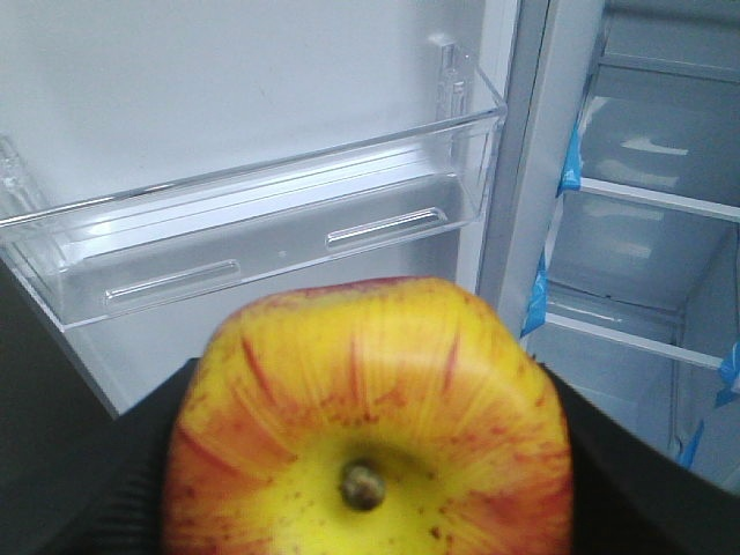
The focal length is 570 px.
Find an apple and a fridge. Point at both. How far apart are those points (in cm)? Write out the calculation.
Apple: at (374, 416), depth ≈ 8.2 cm
Fridge: at (209, 156), depth ≈ 36.7 cm
Gap in the image plane ≈ 13.5 cm
Depth gap = 36.7 - 8.2 = 28.5 cm
Total distance = sqrt(gap in the image plane^2 + depth gap^2) = sqrt(13.5^2 + 28.5^2) = 31.5 cm
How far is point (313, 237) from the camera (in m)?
0.363
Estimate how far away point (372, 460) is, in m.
0.086
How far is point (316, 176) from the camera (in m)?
0.387
